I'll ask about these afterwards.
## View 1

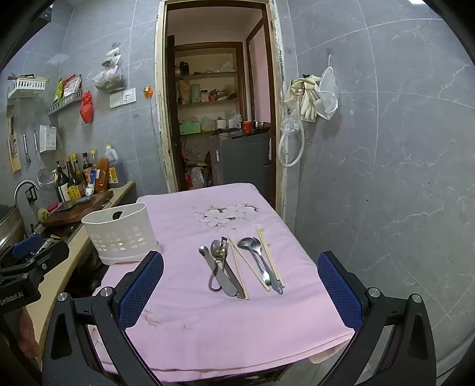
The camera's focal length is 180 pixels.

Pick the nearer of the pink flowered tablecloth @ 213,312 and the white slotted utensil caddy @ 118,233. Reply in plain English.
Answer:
The pink flowered tablecloth is nearer the lens.
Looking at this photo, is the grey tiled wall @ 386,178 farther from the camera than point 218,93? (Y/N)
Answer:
N
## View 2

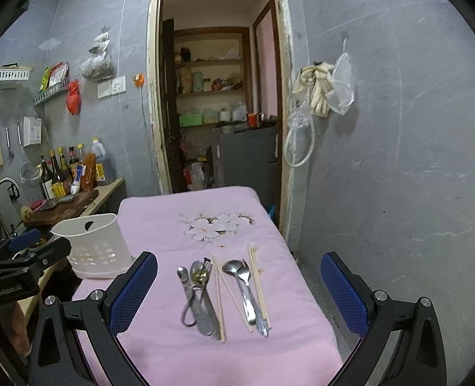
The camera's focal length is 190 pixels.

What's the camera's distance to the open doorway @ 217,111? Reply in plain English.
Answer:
About 211 centimetres from the camera.
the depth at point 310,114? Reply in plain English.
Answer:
Close to 83 centimetres.
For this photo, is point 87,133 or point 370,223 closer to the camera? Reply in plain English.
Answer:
Point 370,223 is in front.
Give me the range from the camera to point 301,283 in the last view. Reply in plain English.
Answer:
The camera is 32 centimetres from point 301,283 in the last view.
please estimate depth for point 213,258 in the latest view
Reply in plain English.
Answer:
The camera is 39 centimetres from point 213,258 in the latest view.
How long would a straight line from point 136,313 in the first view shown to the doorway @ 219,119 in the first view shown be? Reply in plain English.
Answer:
I get 234 centimetres.
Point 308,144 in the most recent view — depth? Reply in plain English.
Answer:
Roughly 100 centimetres from the viewpoint.
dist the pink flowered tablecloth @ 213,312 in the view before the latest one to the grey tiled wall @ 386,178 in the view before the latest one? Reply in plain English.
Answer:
roughly 69 centimetres
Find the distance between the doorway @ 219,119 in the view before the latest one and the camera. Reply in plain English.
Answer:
About 213 centimetres.
